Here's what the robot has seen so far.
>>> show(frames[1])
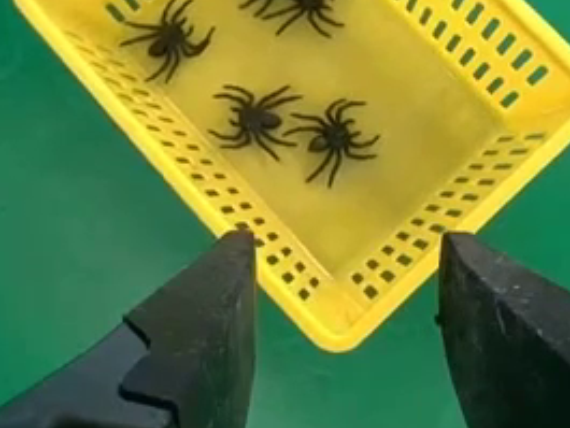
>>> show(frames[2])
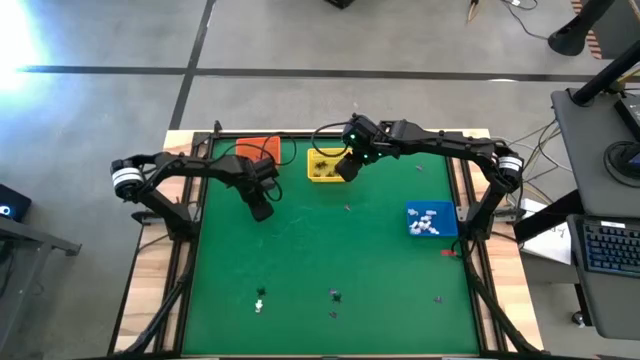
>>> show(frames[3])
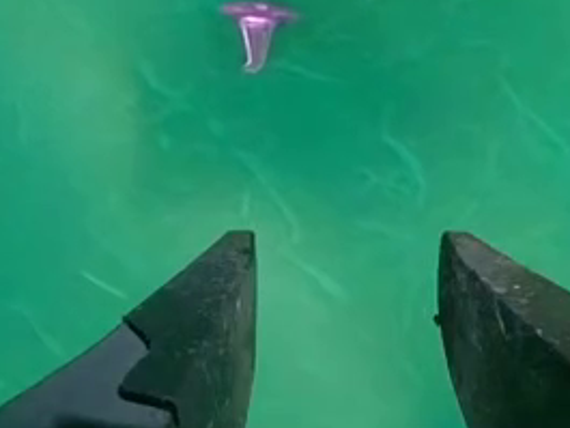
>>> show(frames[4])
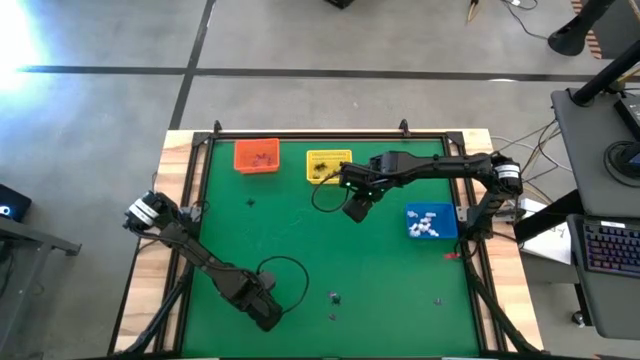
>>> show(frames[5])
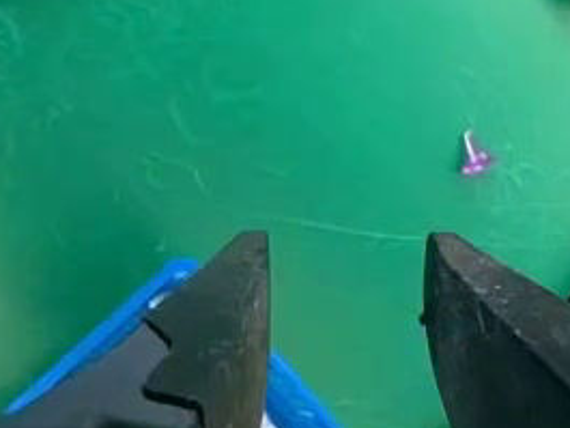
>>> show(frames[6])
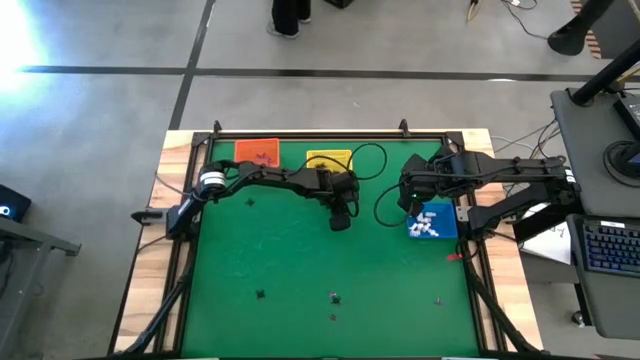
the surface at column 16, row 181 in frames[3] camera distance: 23 cm
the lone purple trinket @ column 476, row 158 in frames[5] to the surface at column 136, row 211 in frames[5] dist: 18 cm
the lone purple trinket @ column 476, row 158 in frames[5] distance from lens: 37 cm
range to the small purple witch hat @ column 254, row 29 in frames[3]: 22 cm
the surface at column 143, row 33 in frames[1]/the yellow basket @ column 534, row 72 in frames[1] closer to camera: The yellow basket @ column 534, row 72 in frames[1]
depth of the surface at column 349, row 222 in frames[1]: 26 cm
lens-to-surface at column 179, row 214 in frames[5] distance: 33 cm
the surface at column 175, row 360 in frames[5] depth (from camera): 7 cm
